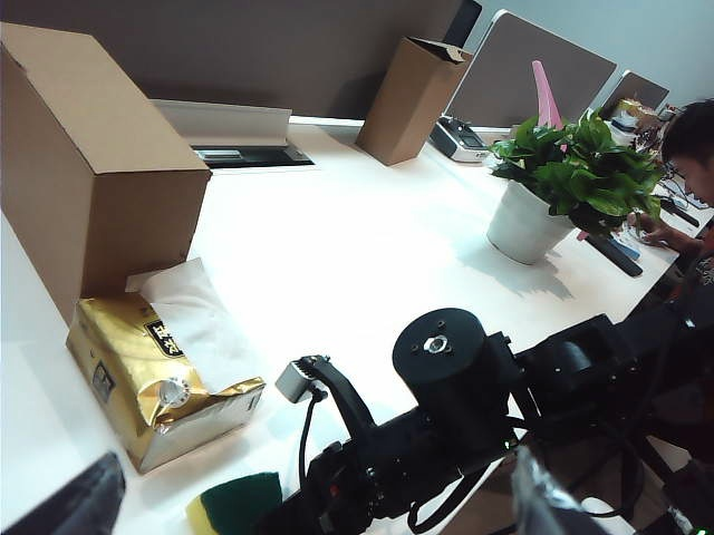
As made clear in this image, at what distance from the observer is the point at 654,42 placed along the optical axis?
306.9 cm

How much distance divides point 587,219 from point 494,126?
35.33 inches

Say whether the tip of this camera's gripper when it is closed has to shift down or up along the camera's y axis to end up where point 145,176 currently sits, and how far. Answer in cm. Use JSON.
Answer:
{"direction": "up", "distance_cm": 10.6}

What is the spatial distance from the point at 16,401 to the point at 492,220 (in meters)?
0.853

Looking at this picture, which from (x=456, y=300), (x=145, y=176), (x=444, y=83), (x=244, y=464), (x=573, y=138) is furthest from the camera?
(x=444, y=83)

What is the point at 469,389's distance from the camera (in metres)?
0.298

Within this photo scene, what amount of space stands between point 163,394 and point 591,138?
0.807m

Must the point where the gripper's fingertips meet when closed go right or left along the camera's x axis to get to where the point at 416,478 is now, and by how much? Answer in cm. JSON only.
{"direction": "right", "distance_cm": 4.3}

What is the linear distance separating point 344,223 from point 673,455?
5.715 ft

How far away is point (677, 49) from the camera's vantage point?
3.005 m

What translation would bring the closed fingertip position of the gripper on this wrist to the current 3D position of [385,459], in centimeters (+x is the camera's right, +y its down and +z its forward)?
(2.2, 9.0, 24.5)

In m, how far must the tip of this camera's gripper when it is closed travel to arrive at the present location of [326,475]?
0.264

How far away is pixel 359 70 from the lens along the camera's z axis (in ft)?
3.456

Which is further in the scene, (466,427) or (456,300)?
(456,300)

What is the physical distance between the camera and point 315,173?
91.1 centimetres

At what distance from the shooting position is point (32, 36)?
1.499 feet

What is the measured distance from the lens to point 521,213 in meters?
0.940

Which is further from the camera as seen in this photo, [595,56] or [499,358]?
[595,56]

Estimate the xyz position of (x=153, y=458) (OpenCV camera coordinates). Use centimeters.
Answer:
(-15.8, 14.1, 37.7)

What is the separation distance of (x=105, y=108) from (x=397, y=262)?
0.474 m

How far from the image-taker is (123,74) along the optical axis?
0.473 metres

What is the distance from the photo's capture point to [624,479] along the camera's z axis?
1645 millimetres

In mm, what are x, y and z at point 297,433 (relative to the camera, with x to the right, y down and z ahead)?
(-64, 152, 469)

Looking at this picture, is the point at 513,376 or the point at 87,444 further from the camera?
the point at 87,444

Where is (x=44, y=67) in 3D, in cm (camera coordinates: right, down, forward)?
(-26.9, -16.8, 42.3)

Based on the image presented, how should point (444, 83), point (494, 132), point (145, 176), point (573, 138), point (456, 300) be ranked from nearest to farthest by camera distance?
point (145, 176)
point (456, 300)
point (573, 138)
point (444, 83)
point (494, 132)

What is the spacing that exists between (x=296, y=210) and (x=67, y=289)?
0.394m
